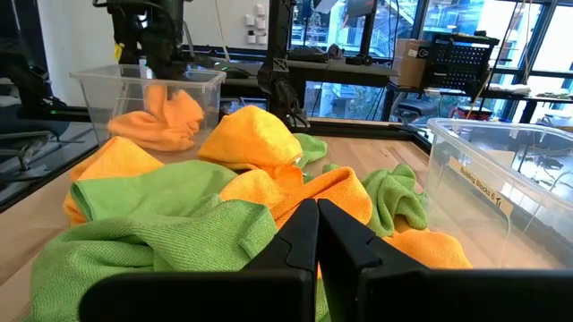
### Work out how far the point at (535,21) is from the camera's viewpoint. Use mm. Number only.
2863

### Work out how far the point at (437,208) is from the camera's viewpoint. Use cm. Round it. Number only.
39

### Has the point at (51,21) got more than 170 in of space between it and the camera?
No

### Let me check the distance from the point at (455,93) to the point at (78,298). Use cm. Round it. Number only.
262

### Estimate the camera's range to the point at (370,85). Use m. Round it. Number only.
1.09

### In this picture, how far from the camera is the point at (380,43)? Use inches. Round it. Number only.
123

